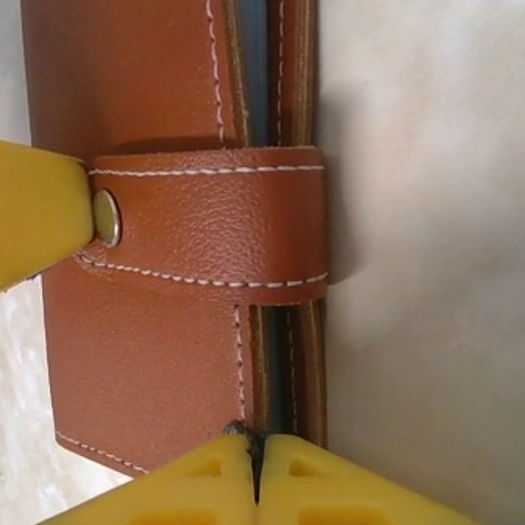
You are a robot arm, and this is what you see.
As the gripper's camera sees it, which way, up or down, to aim at the metal snap? Answer in JSON. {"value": "up"}
How far laterally do the gripper fingers have to travel to be aligned with the metal snap (millimeters)? Answer in JSON. Count left as positive. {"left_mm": 25}
How far in the gripper's pointing direction does the metal snap lie beyond the fingertips (millimeters)? Answer in JSON. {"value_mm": 25}
